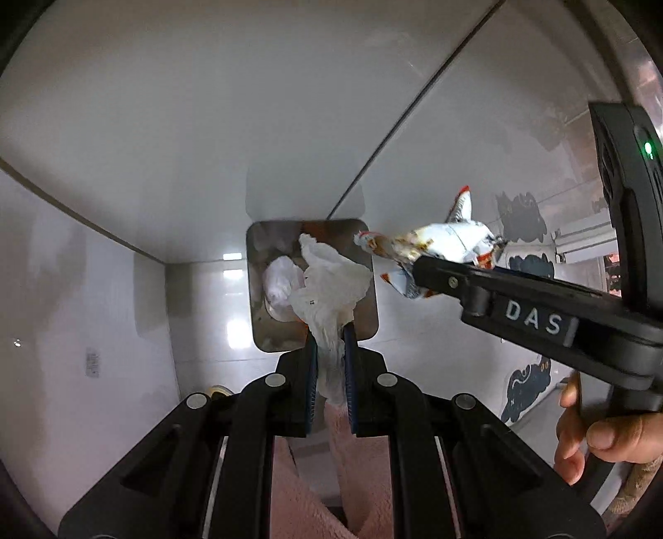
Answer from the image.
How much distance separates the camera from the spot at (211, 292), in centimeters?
about 63.1 centimeters

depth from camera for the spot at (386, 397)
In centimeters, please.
about 7.0 centimeters

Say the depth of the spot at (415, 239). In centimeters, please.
about 14.1 centimeters

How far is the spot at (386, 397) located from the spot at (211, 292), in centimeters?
about 65.6 centimeters

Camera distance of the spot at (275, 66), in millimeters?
about 108 millimeters

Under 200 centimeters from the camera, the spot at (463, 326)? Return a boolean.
true

